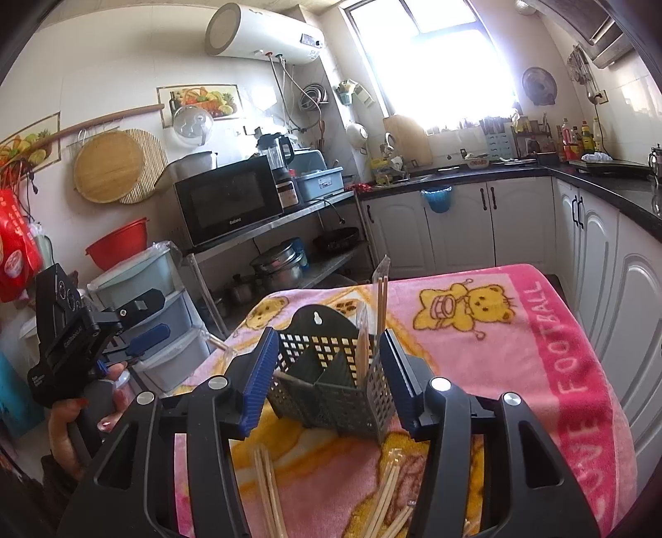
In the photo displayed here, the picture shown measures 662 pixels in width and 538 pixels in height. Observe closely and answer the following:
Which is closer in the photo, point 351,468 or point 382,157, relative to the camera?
point 351,468

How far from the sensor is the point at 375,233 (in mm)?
1703

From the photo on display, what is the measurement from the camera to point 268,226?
106.3 cm

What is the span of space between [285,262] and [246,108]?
3.701 ft

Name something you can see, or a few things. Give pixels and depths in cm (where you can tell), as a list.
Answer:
- steel shelf rack (289, 219)
- dark mesh utensil basket (331, 385)
- pink bear blanket (496, 352): 31.8 cm
- microwave (232, 203): 89.6 cm

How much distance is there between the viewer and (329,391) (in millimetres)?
250

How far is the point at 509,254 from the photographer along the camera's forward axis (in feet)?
4.00

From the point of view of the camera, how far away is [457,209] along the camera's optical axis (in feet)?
4.27

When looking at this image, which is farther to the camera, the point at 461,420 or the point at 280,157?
the point at 280,157

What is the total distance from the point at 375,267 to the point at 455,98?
1527 millimetres

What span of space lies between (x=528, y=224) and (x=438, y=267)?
66.7 cm

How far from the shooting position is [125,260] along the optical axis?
0.64 m

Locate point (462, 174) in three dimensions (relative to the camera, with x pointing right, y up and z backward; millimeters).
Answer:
(783, 571, -1263)

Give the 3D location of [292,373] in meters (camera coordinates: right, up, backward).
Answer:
(-0.045, -0.125, -0.296)

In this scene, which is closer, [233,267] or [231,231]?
[231,231]

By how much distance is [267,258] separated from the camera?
1180 millimetres

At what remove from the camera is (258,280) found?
1216 millimetres

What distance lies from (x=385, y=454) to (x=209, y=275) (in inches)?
47.78
